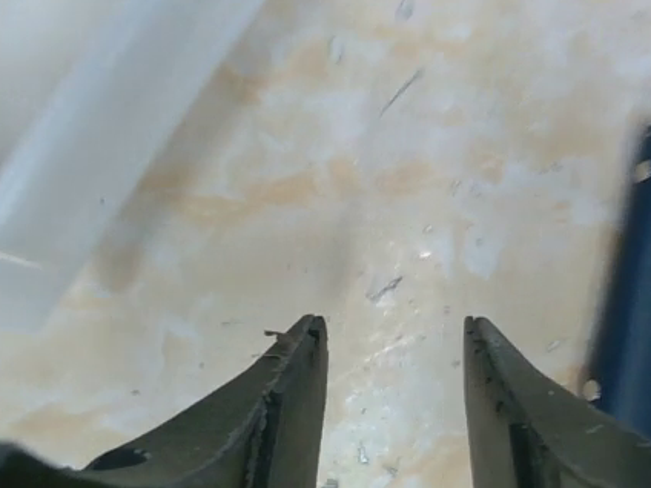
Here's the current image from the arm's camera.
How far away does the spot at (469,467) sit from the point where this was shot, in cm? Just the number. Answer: 20.9
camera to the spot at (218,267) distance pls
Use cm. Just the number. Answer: 18.4
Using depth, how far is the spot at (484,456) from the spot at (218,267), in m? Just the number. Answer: 0.096
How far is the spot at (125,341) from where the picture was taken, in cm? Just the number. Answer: 18.1
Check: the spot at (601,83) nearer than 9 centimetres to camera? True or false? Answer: False
